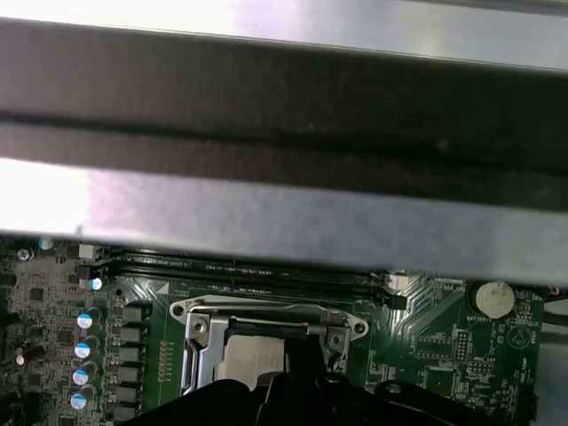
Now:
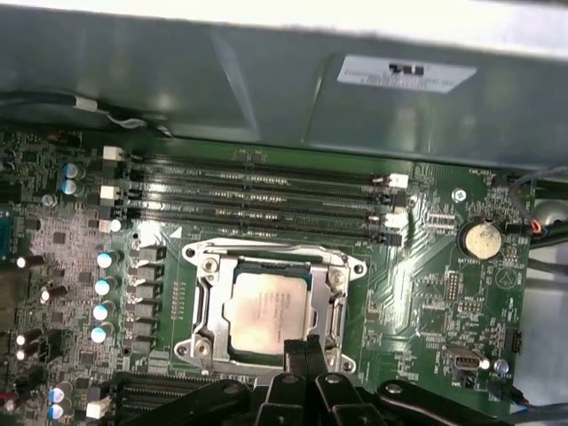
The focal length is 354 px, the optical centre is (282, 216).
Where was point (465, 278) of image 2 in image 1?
[474, 337]
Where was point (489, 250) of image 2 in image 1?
[501, 309]
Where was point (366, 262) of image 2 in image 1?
[367, 320]
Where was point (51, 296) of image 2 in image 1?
[27, 361]
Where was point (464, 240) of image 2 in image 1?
[474, 298]
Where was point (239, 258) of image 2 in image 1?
[230, 318]
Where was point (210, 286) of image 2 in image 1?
[200, 348]
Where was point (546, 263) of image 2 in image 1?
[563, 315]
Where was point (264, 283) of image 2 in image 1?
[258, 346]
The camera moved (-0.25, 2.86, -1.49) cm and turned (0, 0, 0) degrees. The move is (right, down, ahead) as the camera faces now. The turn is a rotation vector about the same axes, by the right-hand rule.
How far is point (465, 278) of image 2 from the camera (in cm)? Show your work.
Match in image 1: (474, 337)
Lens distortion: small
With the camera's turn undone = (474, 337) rotated by (0, 0, 0) degrees = (474, 337)
Shift in y = 337 - 278 = 59 px
Pixels from centre = 337 - 216 = 121 px
Depth = (focal length * move down - pixels from centre * move ahead) / shift = (354 * 2.86 - 121 * (-1.49)) / 59 = (1012.44 - (-180.29)) / 59 = 1192.73 / 59 = 20.2 cm
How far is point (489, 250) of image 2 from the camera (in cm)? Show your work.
Match in image 1: (501, 309)
Lens distortion: small
With the camera's turn undone = (501, 309) rotated by (0, 0, 0) degrees = (501, 309)
Shift in y = 309 - 250 = 59 px
Pixels from centre = 309 - 216 = 93 px
Depth = (focal length * move down - pixels from centre * move ahead) / shift = (354 * 2.86 - 93 * (-1.49)) / 59 = (1012.44 - (-138.57)) / 59 = 1151.01 / 59 = 19.5 cm
